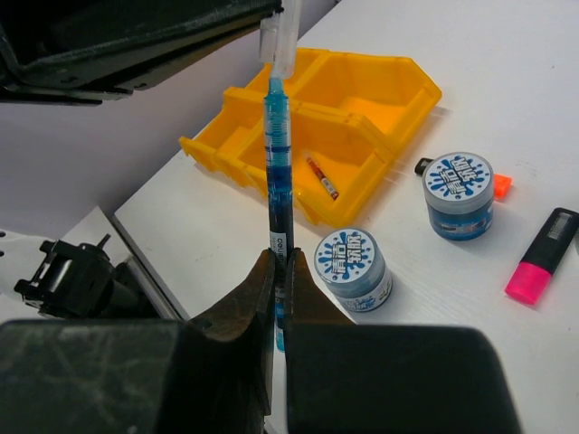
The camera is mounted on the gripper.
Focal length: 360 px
Let me know whether the spot at pixel (402, 293) is farther from the camera than 0.7 m.
Answer: No.
Less than 0.3 m between the lens and the spot at pixel (460, 253)?
Answer: No.
Checking: how far is the spot at pixel (563, 334) from the spot at pixel (163, 40)? Round it.
Answer: 0.36 m.
which of the spot at pixel (29, 146) and the spot at pixel (130, 85) does the camera see from farther away
Answer: The spot at pixel (29, 146).
Say whether the spot at pixel (163, 40) is located less than 0.04 m from the camera that shot this.
Answer: No.
How much distance separates the camera from the spot at pixel (456, 316)? Round it.
Answer: 0.33 m.
Depth estimate for the spot at pixel (563, 334), please. Round it.
Answer: 0.29 m.
